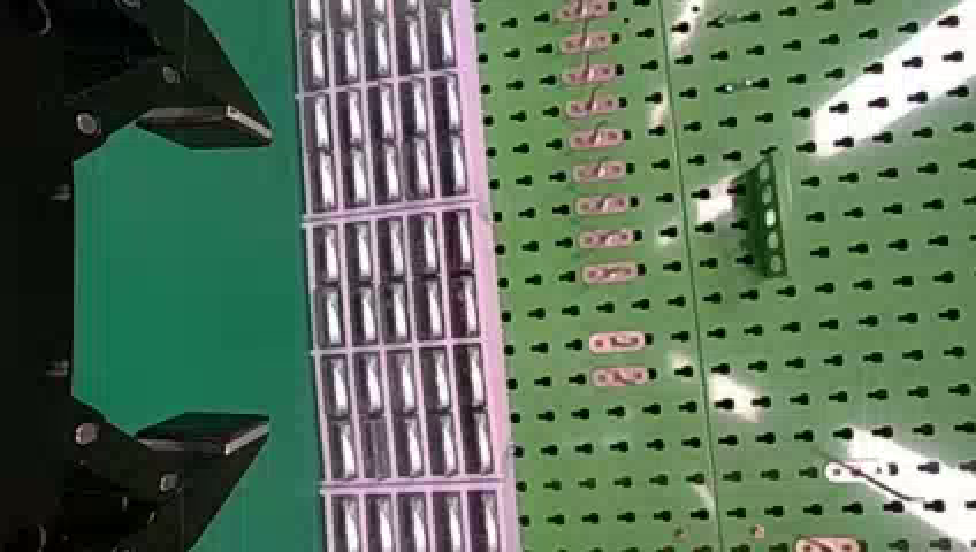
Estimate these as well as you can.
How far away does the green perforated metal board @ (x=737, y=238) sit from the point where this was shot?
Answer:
I'd estimate 69.3 cm.
